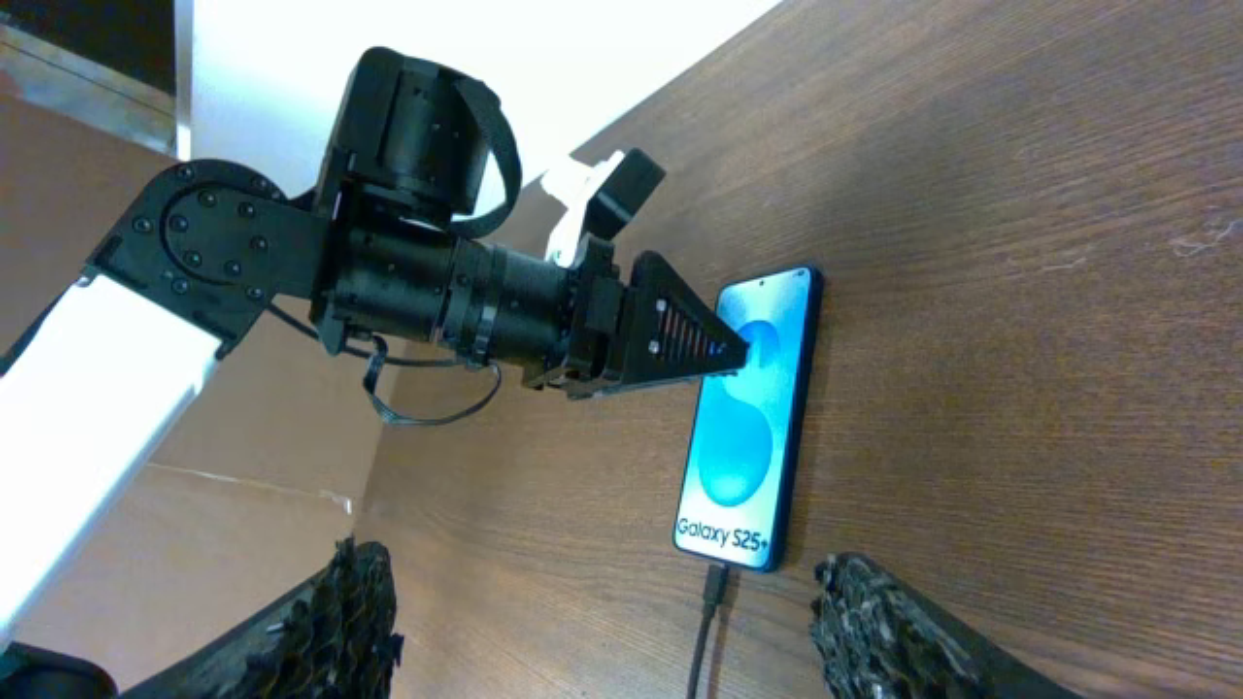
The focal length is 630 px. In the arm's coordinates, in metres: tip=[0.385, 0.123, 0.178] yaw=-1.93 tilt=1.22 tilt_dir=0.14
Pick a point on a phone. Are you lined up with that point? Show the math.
Phone: pixel (748, 414)
Where the gripper would land if lowered vertically: (1105, 657)
Error right in the image ~ -0.122 m
Error up in the image ~ 0.125 m
Image right, in the arm's axes = (cos(yaw), sin(yaw)) = (cos(-1.93), sin(-1.93)) = (-0.352, -0.936)
Image up, in the arm's axes = (-sin(yaw), cos(yaw)) = (0.936, -0.352)
Move = error right * image right + error up * image up = -0.122 * (-0.352, -0.936) + 0.125 * (0.936, -0.352) = (0.160, 0.070) m
New position = tip + move = (0.385, 0.123) + (0.160, 0.070) = (0.545, 0.193) m
Distance to move = sqrt(0.160**2 + 0.070**2) = 0.175 m
Lined up (within 0.02 m)? 0.175 >= 0.02, so no
